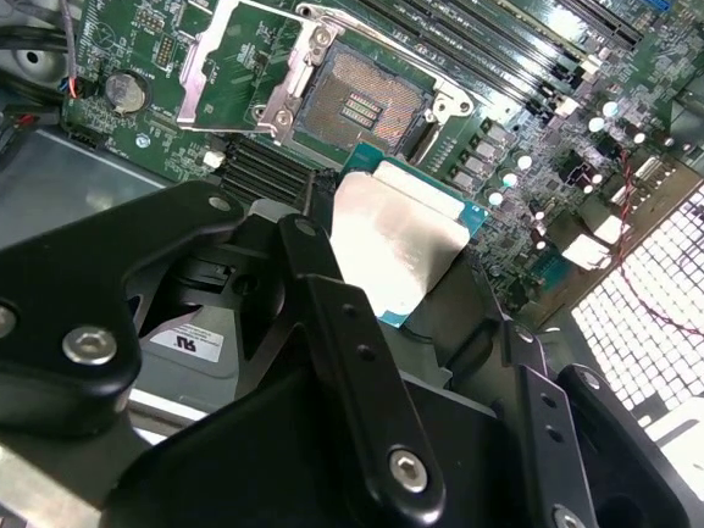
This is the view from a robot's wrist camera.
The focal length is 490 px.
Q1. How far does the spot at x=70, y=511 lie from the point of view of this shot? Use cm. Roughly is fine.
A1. Approximately 6 cm

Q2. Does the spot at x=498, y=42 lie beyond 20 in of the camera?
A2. No

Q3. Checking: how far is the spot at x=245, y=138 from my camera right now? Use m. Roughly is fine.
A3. Approximately 0.27 m

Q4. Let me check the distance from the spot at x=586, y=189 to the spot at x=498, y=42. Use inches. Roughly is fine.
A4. Approximately 4 in

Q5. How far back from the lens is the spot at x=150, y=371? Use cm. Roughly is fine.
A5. Approximately 19 cm

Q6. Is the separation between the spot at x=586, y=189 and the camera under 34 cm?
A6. Yes

